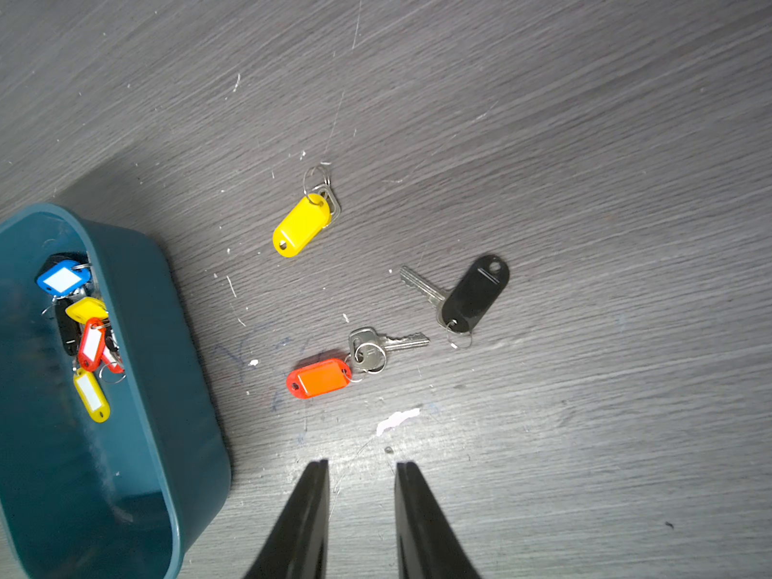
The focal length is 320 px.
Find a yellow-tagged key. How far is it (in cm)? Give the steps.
Location: (87, 384)
Edges: (79, 368), (104, 421)
Size in pixels = sqrt((104 - 79)^2 + (421 - 368)^2) = 59 px
Actual size: about 4.9 cm
Distance = focal length * actual size / size in pixels = 320 * 4.9 / 59 = 26.6 cm
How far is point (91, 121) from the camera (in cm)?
28.4
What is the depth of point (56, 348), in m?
0.281
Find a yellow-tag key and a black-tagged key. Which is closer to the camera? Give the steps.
Yellow-tag key: pixel (315, 212), depth: about 21.7 cm
Black-tagged key: pixel (486, 278), depth: about 19.4 cm
Depths: 19.4 < 21.7
Closer to the camera: black-tagged key
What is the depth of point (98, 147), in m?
0.284
